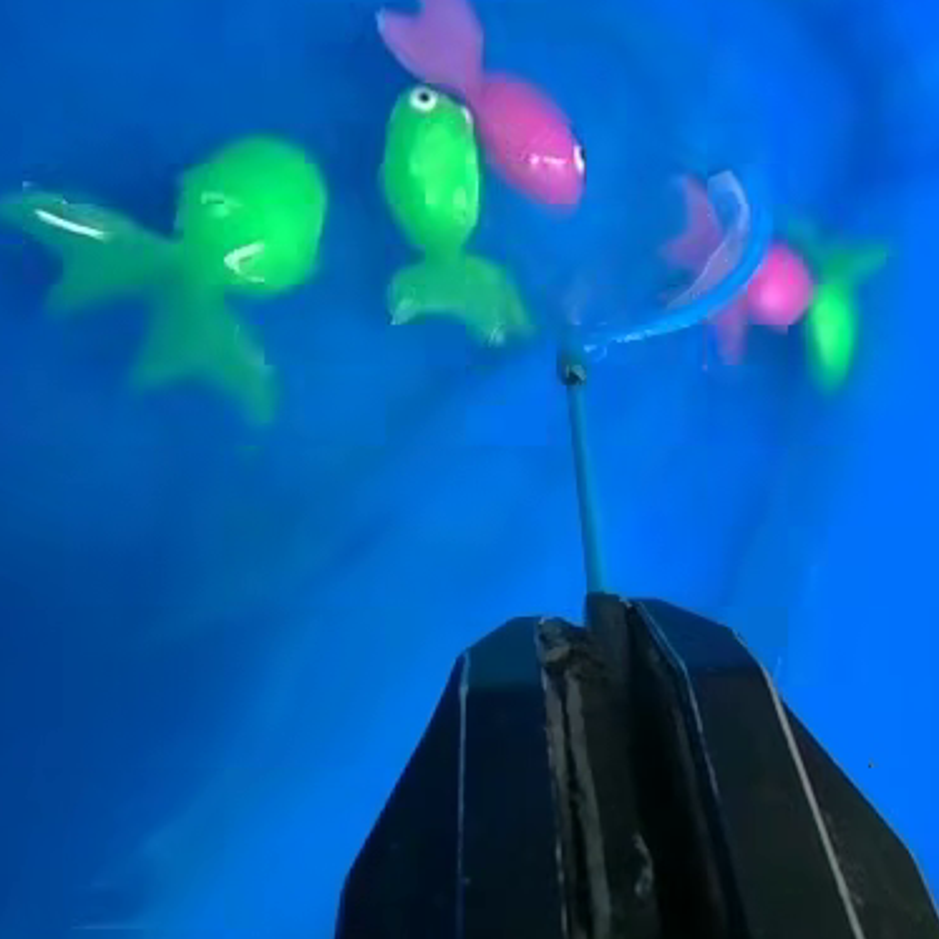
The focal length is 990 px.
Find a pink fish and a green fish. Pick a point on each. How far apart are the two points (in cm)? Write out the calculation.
Pink fish: at (527, 137), depth: about 17.3 cm
Green fish: at (253, 207), depth: about 13.7 cm
Gap across the image: about 4.5 cm
Depth gap = 17.3 - 13.7 = 3.6 cm
Total distance = sqrt(gap across the image^2 + depth gap^2) = sqrt(4.5^2 + 3.6^2) = 5.8 cm
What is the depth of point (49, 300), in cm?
12.1
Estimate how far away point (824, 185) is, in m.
0.229
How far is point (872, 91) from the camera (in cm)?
23.9
